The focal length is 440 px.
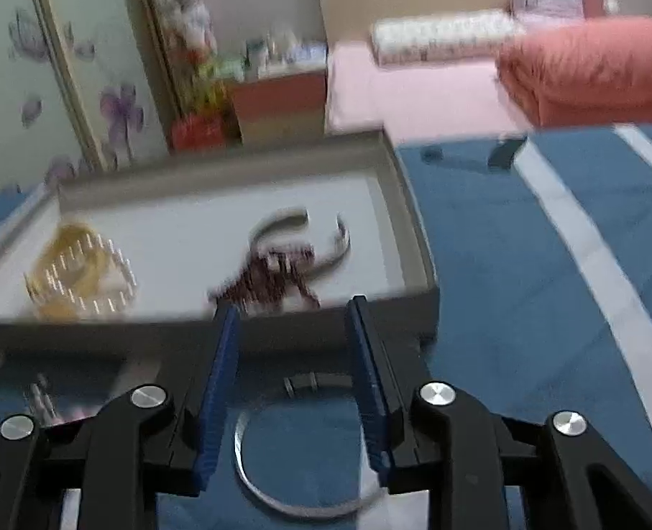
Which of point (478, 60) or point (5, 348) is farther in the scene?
point (478, 60)

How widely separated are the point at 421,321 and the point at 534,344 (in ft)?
0.194

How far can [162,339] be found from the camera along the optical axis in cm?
21.3

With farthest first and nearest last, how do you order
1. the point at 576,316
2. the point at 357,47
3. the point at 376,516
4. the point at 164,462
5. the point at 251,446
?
the point at 357,47 → the point at 576,316 → the point at 251,446 → the point at 376,516 → the point at 164,462

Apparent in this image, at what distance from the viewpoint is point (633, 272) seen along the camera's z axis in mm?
217

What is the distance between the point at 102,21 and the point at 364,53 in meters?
1.163

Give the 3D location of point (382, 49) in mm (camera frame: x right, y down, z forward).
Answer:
(232, -835, 1585)

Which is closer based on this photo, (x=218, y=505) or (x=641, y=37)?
(x=218, y=505)

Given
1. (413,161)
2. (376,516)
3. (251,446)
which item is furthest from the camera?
(413,161)

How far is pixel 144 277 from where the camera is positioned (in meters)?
0.289

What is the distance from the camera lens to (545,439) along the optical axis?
2.78 inches

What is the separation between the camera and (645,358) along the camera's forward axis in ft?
0.568

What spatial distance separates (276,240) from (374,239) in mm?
67

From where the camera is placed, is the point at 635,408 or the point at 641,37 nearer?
the point at 635,408

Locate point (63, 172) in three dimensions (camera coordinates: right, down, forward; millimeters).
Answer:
(-927, -304, 1349)

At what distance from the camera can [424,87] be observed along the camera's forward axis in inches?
53.97

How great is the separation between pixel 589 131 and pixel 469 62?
1354 millimetres

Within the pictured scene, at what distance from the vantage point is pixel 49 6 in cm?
112.3

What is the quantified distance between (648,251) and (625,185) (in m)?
0.083

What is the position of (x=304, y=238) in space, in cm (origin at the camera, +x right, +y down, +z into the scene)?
(-1.4, -1.8, 29.9)

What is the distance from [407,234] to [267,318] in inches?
4.32

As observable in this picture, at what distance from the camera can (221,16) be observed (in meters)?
1.913

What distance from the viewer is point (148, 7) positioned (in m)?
1.846
